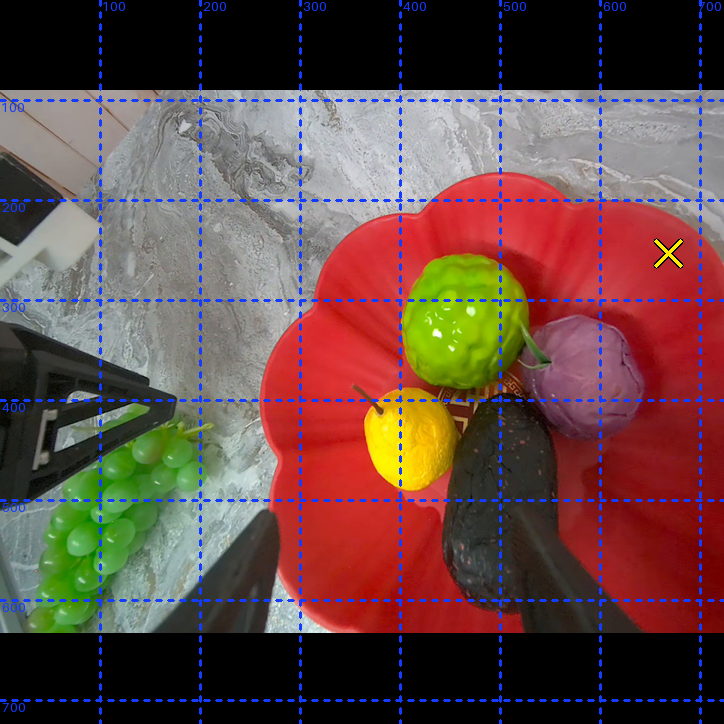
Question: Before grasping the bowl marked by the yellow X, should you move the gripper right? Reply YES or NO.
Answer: YES

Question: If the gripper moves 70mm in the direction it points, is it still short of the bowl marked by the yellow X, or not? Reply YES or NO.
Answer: YES

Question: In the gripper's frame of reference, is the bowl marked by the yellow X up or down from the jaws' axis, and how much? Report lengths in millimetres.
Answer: 43mm up

